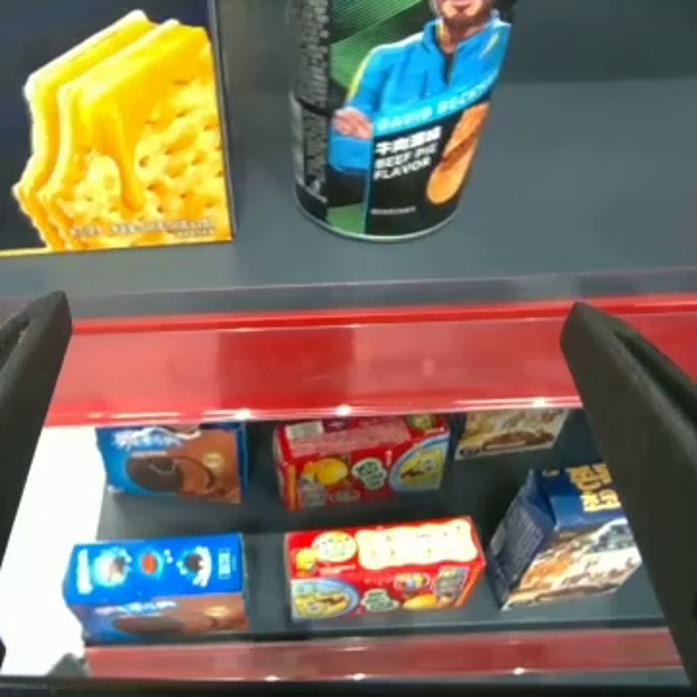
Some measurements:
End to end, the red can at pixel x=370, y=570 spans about sixteen centimetres.
